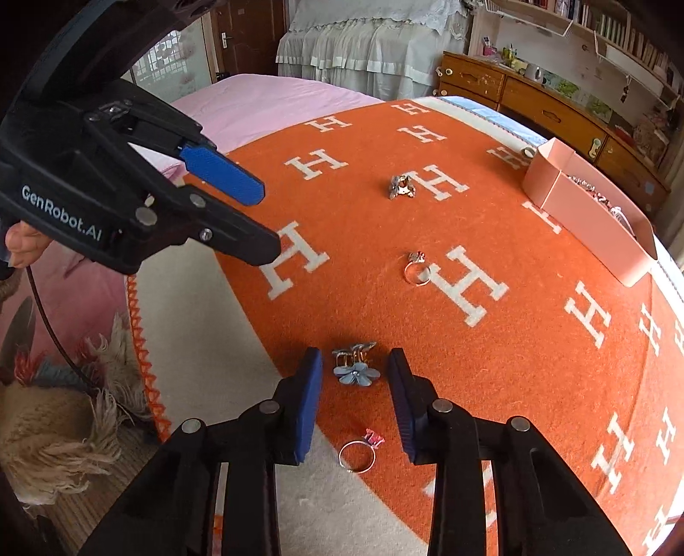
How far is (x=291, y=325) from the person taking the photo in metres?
0.138

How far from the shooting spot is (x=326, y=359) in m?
0.129

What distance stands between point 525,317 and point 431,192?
124mm

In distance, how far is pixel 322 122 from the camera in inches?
11.23

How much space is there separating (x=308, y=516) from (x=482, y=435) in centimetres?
8.6

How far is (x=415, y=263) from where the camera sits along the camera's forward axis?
0.524 feet

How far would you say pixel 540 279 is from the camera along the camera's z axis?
15.4 cm

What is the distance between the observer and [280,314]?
142 mm

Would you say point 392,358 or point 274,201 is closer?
point 392,358

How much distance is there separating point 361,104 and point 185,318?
0.761 meters

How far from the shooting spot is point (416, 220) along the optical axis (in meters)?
0.181

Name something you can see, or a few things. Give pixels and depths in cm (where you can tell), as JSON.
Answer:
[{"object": "flower clip", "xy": [356, 371], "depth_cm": 11.8}, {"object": "rose-gold ring", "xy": [417, 270]}, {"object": "pink box", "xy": [599, 223]}, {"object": "pink stone", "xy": [358, 453], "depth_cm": 10.3}]

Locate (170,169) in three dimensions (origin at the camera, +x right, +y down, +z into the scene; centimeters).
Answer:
(-38.3, -25.9, 40.9)

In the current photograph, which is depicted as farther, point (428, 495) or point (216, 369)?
point (216, 369)

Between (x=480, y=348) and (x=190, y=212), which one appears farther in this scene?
(x=480, y=348)

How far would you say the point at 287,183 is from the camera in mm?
208

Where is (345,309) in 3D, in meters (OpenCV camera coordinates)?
(-0.004, 0.009, 0.143)

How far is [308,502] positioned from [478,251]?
0.594 ft
